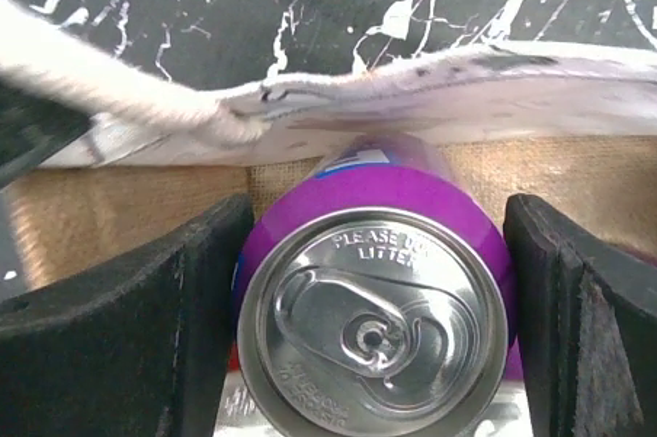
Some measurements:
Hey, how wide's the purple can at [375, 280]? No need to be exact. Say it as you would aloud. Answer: six centimetres
